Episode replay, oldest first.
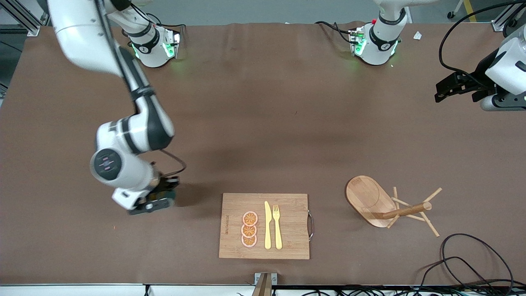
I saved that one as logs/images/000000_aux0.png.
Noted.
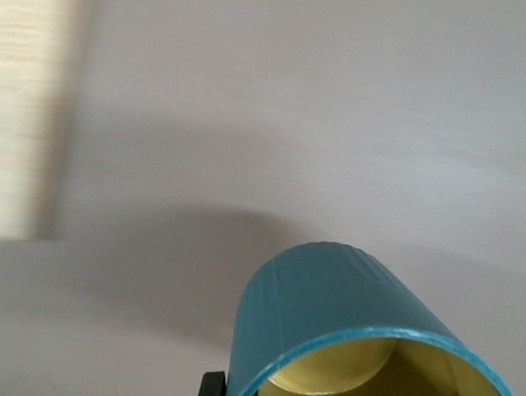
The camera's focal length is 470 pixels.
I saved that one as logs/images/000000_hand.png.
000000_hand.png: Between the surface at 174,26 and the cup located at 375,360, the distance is 21.6 centimeters.
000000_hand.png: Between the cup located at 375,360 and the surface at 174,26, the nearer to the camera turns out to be the cup located at 375,360.
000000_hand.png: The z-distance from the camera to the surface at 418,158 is 28.7 centimeters.
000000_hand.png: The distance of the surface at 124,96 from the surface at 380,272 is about 18.8 centimeters.
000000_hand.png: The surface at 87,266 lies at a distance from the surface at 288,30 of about 19.1 centimeters.
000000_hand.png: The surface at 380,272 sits 18.8 centimeters from the camera.
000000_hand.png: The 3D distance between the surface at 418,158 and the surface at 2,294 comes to 27.9 centimeters.
